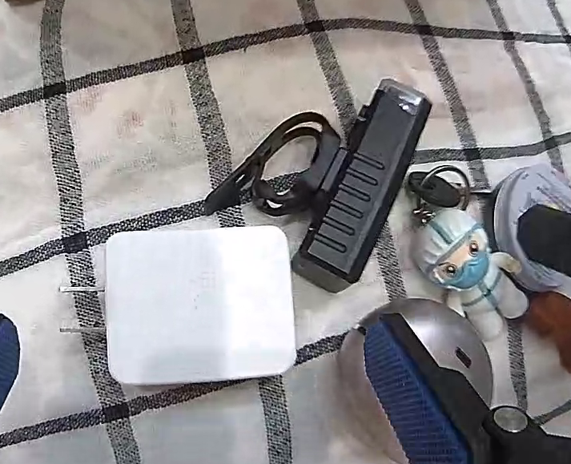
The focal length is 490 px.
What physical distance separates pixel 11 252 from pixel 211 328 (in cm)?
7.2

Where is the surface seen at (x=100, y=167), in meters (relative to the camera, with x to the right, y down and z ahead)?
(-0.062, -0.021, 0.155)

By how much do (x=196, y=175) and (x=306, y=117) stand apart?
42 millimetres

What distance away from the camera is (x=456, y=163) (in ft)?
0.625

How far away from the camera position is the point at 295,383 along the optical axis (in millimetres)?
160

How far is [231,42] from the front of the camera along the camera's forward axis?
176 mm

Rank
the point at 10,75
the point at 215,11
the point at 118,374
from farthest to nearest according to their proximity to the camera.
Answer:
the point at 215,11
the point at 10,75
the point at 118,374

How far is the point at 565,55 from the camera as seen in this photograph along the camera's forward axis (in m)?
0.224

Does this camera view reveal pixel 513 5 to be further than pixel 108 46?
Yes

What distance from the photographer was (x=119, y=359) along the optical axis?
0.127 meters

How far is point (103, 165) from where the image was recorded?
0.156 metres

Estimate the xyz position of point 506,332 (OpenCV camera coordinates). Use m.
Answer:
(0.091, 0.042, 0.185)

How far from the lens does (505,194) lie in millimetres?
178

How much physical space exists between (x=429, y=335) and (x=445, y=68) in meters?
0.116

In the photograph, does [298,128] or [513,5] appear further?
[513,5]

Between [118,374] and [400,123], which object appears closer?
[118,374]

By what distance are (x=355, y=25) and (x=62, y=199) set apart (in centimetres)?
13.5

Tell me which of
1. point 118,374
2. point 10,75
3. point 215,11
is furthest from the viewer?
point 215,11

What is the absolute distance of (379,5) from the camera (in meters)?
0.197

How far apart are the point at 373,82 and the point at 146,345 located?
0.130 m

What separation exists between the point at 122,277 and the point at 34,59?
0.302 feet

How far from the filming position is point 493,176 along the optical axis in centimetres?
19.5

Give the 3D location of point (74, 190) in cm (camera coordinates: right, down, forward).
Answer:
(-7.0, -1.3, 15.2)
